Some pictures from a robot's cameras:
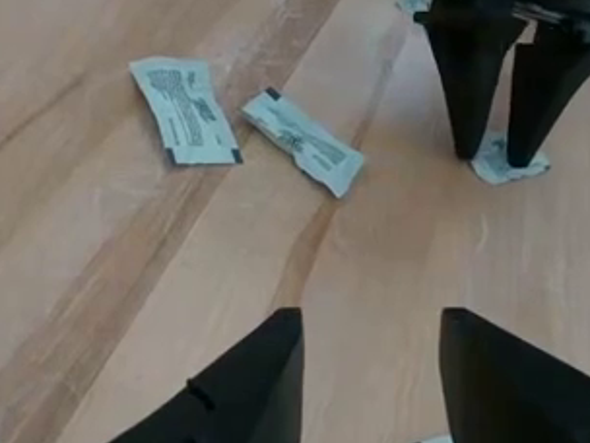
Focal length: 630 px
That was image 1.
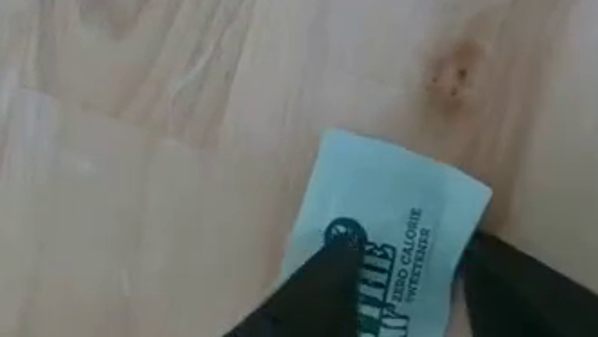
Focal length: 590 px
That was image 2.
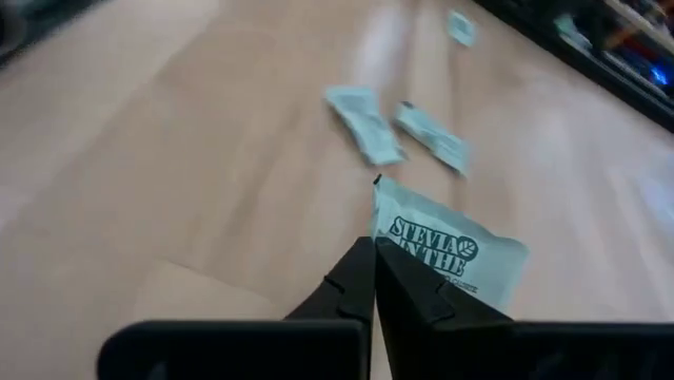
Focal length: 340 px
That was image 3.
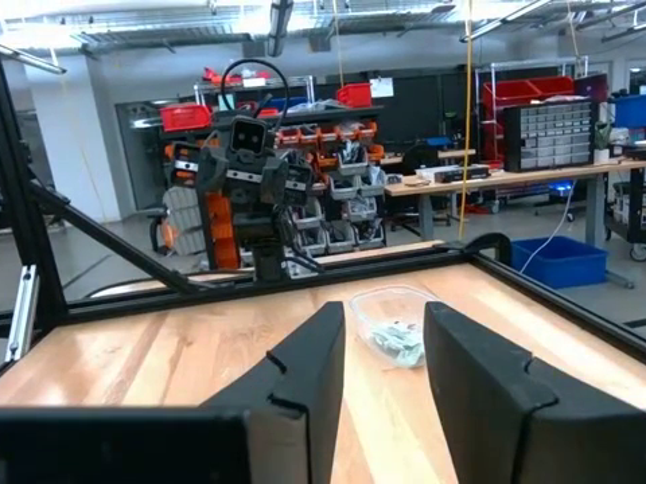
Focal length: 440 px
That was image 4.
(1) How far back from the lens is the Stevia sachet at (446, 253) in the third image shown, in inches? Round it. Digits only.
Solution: 5
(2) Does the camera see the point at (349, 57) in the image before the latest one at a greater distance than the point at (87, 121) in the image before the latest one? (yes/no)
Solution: yes
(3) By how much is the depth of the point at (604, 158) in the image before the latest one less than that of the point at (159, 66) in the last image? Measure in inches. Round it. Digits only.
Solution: 190
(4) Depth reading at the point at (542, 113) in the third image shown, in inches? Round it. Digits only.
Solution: 14
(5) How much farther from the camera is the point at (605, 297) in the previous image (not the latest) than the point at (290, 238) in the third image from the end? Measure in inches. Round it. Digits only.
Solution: 5
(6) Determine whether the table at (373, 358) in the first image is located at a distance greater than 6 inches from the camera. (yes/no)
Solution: yes
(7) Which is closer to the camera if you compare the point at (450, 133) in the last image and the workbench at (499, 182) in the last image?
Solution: workbench at (499, 182) in the last image
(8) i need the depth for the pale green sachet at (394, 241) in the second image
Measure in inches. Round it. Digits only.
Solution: 4
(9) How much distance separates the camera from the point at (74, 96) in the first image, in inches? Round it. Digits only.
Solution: 10
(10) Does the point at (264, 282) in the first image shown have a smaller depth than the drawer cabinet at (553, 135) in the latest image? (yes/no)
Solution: yes
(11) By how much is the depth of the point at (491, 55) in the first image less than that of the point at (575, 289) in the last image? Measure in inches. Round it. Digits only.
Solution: 90
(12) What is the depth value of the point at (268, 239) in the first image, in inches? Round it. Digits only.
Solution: 10
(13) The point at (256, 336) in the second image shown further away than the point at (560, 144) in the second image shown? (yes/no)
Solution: no
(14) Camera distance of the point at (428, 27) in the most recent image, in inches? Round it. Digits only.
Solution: 195
